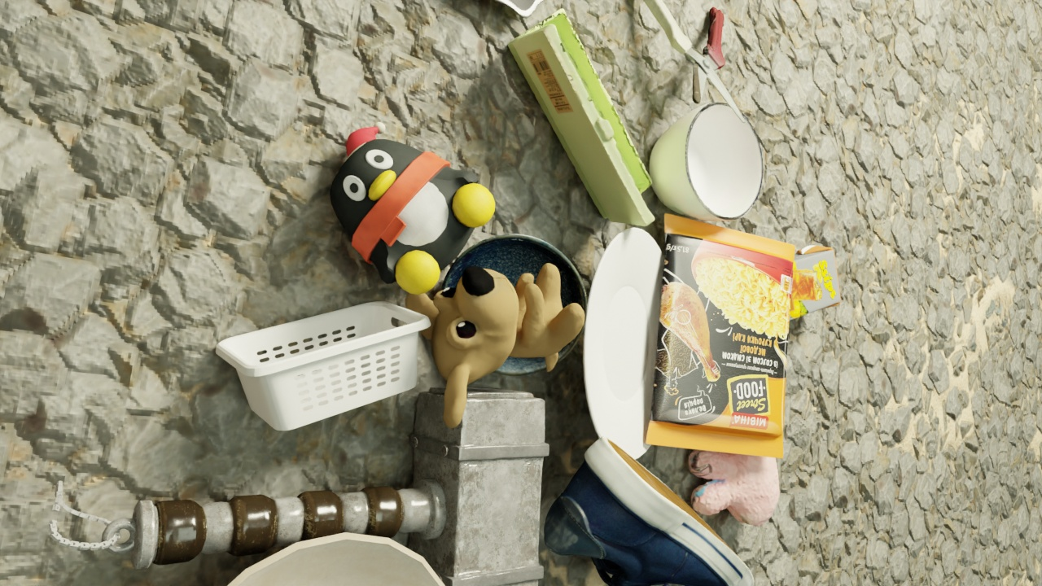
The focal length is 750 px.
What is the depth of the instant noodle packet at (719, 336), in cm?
73.4
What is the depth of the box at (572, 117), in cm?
66.2
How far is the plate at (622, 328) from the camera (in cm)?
67.7
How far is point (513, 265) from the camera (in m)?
0.57
